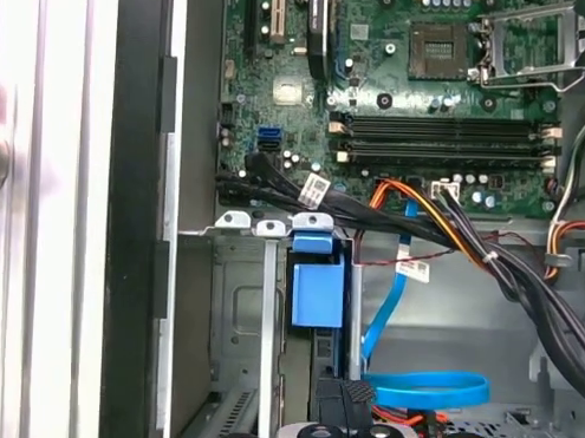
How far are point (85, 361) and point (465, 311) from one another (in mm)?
296

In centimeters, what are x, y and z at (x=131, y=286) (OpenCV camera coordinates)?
(-6.4, 2.7, 18.9)

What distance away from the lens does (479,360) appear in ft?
1.128

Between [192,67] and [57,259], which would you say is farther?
[57,259]

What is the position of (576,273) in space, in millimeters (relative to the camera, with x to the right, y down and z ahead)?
(179, 34, 286)

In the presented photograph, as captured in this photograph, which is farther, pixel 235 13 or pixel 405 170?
pixel 235 13

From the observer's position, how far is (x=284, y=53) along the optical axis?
0.349m

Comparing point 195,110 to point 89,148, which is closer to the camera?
point 195,110

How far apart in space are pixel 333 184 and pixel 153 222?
173 mm

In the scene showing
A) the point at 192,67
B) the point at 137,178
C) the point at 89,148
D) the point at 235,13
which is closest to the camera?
the point at 137,178

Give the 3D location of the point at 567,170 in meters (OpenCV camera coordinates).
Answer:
(0.199, -0.035, 0.329)

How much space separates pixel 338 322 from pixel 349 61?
0.209m

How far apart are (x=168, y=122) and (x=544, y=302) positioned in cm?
21.1

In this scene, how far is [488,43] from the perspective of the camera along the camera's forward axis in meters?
0.332

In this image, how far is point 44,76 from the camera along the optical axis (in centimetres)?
38.5

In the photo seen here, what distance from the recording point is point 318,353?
0.666ft

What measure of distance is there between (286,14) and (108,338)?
260 mm

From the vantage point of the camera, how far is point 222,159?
346 millimetres

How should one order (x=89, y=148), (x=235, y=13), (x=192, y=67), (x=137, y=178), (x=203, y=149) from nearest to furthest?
(x=137, y=178) < (x=192, y=67) < (x=203, y=149) < (x=235, y=13) < (x=89, y=148)

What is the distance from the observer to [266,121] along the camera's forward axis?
13.68 inches

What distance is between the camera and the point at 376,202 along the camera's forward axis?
0.298 metres

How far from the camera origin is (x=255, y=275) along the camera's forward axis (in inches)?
14.03

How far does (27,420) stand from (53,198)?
176 millimetres
